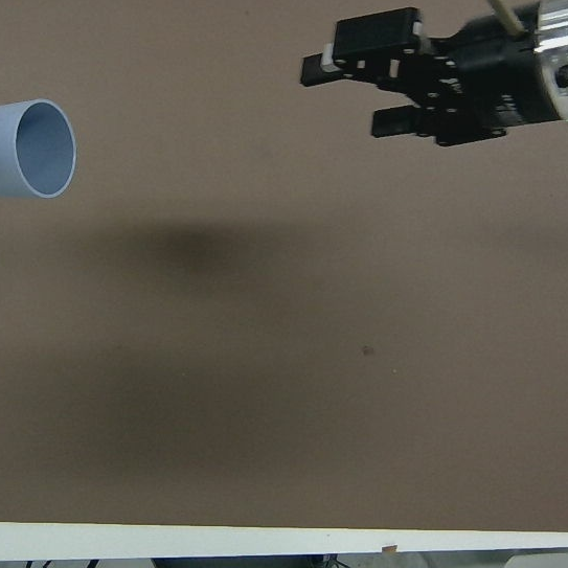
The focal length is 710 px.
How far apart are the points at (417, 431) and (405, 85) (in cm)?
50.9
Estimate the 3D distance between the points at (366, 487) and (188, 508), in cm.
20.6
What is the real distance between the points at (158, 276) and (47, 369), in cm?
16.9
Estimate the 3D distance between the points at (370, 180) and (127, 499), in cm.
46.6
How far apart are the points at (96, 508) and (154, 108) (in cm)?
47.0
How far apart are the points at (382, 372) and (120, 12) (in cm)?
53.7
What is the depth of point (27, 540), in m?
0.818
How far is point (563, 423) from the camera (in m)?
0.835
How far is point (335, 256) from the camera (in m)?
0.847
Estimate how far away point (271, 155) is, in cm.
85.2
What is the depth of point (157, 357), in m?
0.838
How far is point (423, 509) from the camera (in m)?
0.817
